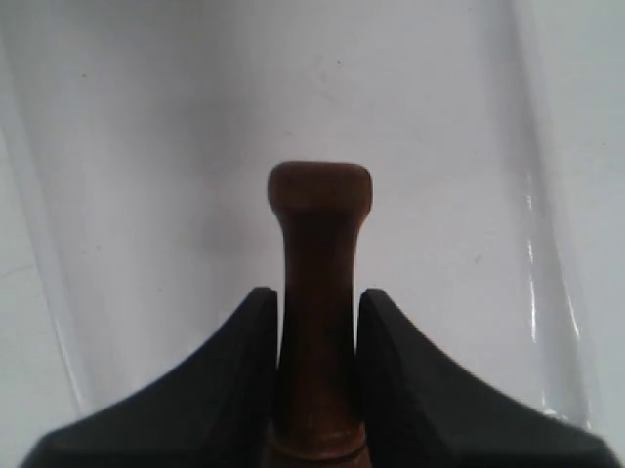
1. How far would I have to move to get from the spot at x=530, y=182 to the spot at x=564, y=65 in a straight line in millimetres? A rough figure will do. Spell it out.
Forty-eight millimetres.
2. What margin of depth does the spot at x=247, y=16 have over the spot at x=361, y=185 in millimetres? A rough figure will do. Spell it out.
Sixty-eight millimetres.
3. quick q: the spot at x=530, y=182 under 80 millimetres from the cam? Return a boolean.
False
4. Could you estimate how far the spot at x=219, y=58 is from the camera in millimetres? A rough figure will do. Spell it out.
One hundred seventy-six millimetres.
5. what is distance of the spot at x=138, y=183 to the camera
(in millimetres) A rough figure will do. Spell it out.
One hundred seventy-five millimetres.
